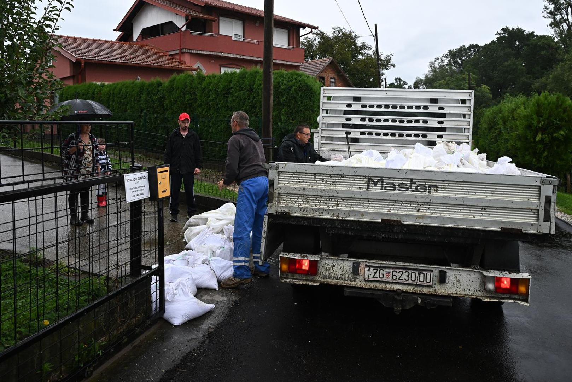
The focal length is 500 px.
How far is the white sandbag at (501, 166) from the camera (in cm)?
464.5
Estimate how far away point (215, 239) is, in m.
6.484
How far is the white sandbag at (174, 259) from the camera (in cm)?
579.7
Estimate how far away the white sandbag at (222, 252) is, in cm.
619.1
